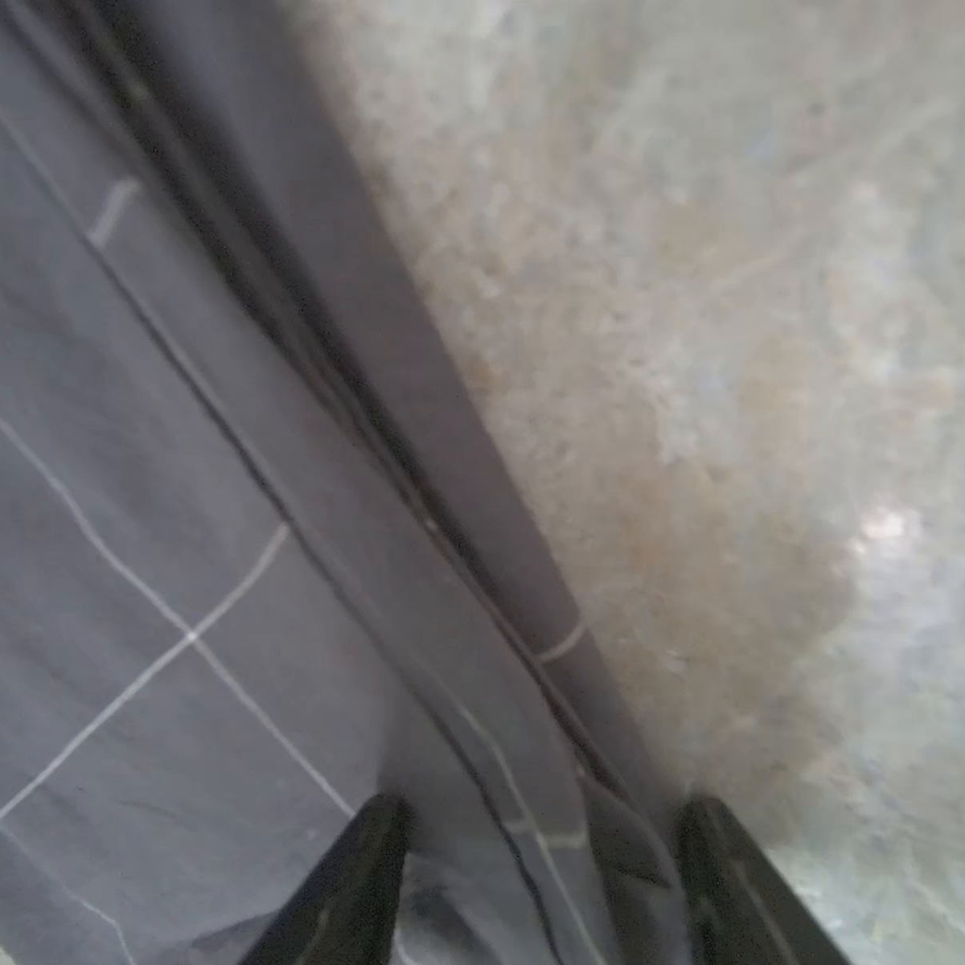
Before grasping the grey fabric at column 143, row 634, what lateral and vertical alignment move is needed? Answer in centimeters. Answer: left by 7.4 / up by 2.3
Please report the distance between the lens and the grey fabric at column 143, row 634. Answer in centimeters. Leave out the unit. Answer: 9.8
